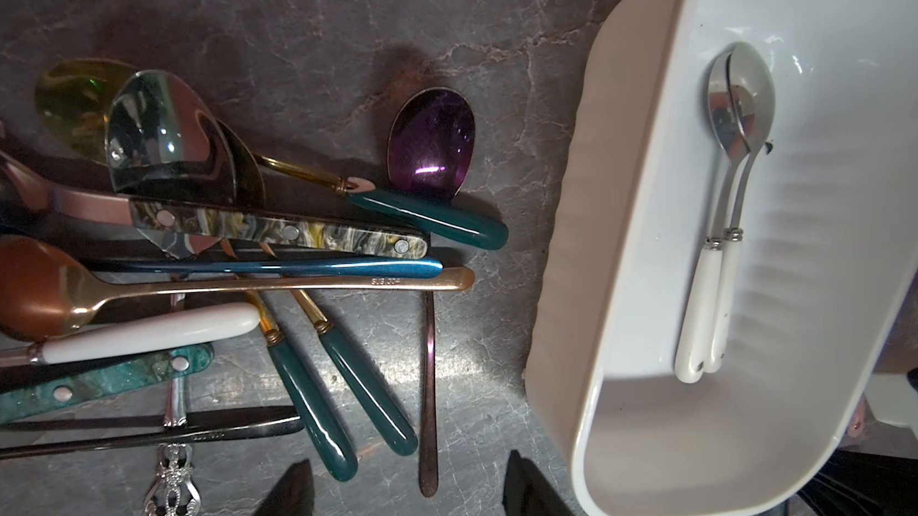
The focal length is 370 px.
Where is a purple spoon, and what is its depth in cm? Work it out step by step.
Pixel: (432, 133)
Opposite edges: (390, 132), (472, 151)
Size in the image = sqrt((472 - 390)^2 + (151 - 132)^2) = 84 px
Actual size ≈ 3.6 cm
Depth = focal length * actual size / size in the image = 370 * 3.6 / 84 = 15.9 cm
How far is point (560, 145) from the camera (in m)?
0.188
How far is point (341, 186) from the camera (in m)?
0.156
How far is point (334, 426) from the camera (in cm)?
18.7
